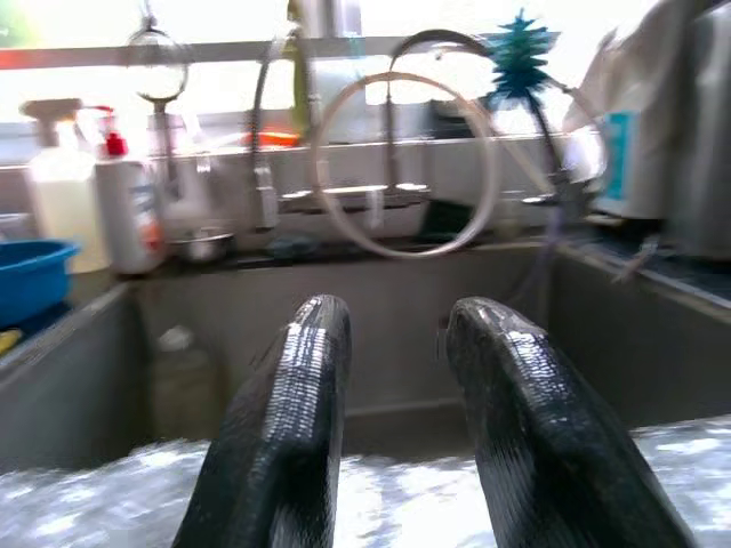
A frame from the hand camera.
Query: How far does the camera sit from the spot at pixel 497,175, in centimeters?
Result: 60.9 centimeters
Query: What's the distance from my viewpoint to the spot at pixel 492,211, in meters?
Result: 0.620 meters
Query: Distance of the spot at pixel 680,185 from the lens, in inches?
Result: 18.6 inches
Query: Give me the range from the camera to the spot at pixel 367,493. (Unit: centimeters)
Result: 15.6 centimeters
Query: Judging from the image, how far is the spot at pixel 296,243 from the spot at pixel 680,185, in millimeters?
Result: 437 millimeters
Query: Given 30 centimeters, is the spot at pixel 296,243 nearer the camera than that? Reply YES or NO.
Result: NO
